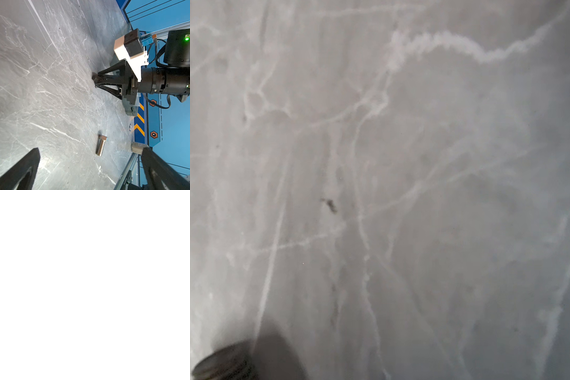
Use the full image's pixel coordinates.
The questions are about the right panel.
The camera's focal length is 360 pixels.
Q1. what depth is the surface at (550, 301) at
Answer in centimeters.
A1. Approx. 10.1 cm.

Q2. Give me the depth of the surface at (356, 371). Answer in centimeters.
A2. Approx. 9.2 cm.

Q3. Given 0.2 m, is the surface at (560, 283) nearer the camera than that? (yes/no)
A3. Yes.

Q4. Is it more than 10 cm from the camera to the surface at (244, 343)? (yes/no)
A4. No.

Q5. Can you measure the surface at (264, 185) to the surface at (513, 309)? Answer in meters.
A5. Approx. 0.067 m.

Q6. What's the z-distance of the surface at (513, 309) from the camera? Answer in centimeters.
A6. Approx. 9.9 cm.

